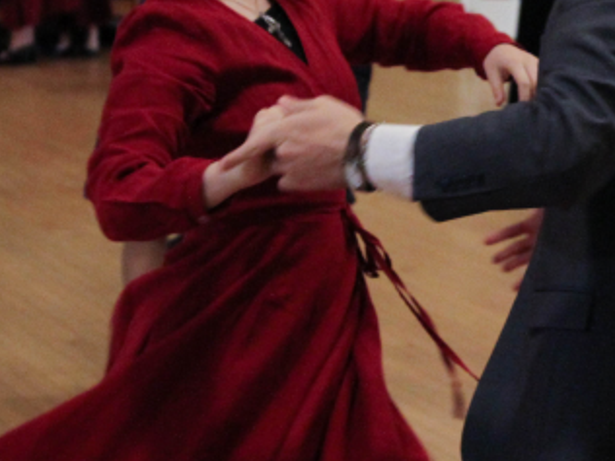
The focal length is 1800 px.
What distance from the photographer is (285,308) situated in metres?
2.35

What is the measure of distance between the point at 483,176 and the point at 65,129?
630 centimetres

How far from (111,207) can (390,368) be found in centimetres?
265

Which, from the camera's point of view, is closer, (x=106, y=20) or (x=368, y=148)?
(x=368, y=148)

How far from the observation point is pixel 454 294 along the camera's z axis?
5.32 meters

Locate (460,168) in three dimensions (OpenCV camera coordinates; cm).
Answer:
(15, -6, 176)

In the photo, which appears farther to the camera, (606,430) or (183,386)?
(183,386)

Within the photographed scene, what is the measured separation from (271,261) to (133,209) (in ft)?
1.01

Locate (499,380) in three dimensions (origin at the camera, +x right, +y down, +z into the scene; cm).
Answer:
(22, 17, 203)

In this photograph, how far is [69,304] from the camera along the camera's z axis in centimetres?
533

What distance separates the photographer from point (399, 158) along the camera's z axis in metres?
1.81

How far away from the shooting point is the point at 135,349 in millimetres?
2408

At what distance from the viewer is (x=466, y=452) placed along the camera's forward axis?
2.06 meters

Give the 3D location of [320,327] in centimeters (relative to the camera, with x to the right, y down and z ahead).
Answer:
(2, 13, 237)

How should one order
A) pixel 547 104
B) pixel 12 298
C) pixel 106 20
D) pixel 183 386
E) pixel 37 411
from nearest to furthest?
1. pixel 547 104
2. pixel 183 386
3. pixel 37 411
4. pixel 12 298
5. pixel 106 20

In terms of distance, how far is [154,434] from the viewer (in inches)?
93.2

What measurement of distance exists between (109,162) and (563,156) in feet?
2.16

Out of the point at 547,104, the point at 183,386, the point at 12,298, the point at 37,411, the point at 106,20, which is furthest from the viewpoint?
the point at 106,20

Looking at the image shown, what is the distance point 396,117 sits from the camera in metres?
7.93

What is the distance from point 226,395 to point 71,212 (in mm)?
4172

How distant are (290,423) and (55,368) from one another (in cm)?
250

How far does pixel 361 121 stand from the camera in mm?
1931
